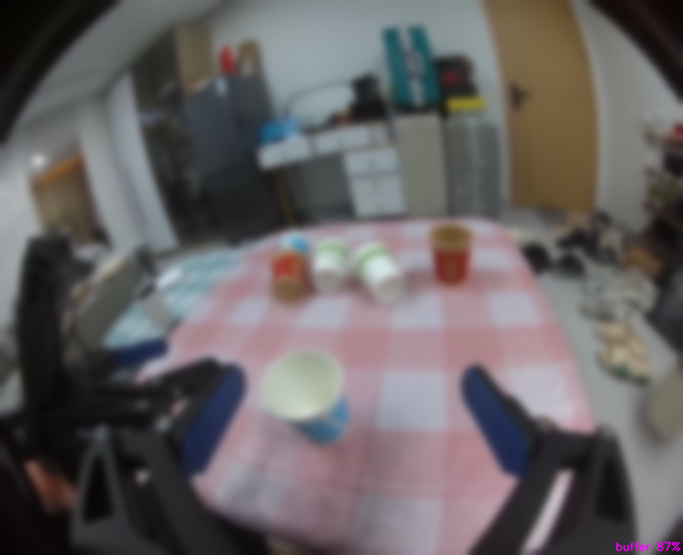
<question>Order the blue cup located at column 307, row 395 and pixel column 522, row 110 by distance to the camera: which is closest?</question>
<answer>the blue cup located at column 307, row 395</answer>
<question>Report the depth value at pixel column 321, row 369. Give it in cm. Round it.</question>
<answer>24 centimeters</answer>
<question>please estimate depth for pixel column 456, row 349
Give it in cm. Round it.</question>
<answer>31 centimeters</answer>
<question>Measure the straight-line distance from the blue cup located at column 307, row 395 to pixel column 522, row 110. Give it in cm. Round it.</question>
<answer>240 centimeters</answer>
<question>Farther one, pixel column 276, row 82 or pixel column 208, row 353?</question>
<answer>pixel column 276, row 82</answer>
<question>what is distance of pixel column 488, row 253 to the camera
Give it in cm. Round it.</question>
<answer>48 centimeters</answer>
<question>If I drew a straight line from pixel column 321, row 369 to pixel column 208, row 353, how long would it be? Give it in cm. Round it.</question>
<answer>26 centimeters</answer>
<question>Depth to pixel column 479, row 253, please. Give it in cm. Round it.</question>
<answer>48 centimeters</answer>
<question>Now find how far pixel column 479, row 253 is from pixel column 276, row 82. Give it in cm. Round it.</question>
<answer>230 centimeters</answer>
